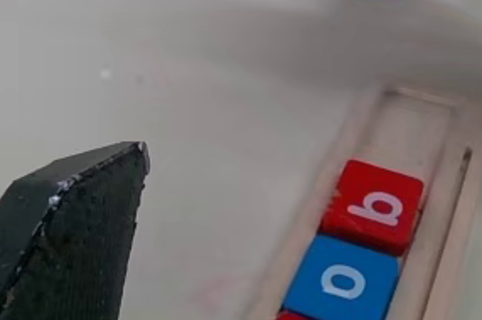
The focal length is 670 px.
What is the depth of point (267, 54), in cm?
30.4
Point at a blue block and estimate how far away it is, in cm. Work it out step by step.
Position in the image: (342, 283)
Edge pixels: (298, 267), (390, 303)
Size in pixels = √((390 - 298)² + (303 - 267)²) = 99 px
True size ≈ 3.1 cm
Depth = focal length × true size / size in pixels = 670 × 3.1 / 99 = 21.0 cm
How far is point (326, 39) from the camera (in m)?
0.317
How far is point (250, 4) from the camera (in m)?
0.334
